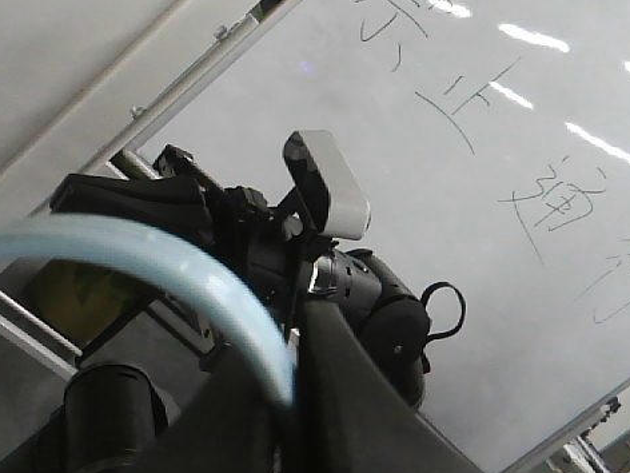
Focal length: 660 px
Along the viewing direction, how far away is the surface at (377, 352)? [m] Answer in a sentence.
Answer:
It's about 0.460 m away.
For this image, determine the depth of the surface at (171, 233). [m] Tell me briefly.
Answer:
0.359 m.
Can you measure the surface at (377, 352) to the surface at (597, 397)? [m] Answer in a sentence.
Answer:
They're about 1.206 m apart.
am i right that the surface at (347, 99) is further from camera than the surface at (32, 341)
(yes/no)
Answer:
no
The surface at (26, 34) and the surface at (347, 99): distance? [m] Answer in a sentence.
Answer:
The distance is about 0.663 m.
Is the surface at (202, 104) nearer to the camera than the surface at (597, 397), or the other way round? Answer in a sentence.
Answer:
It's the surface at (202, 104).
From where this photo was taken, how far away is the surface at (26, 34)? [m] Tell me briefly.
Answer:
1.255 m from the camera.
Between the surface at (171, 233) and the surface at (32, 341), how far is it? [m] Tell me briefly.
Answer:
Somewhere around 1.066 m.
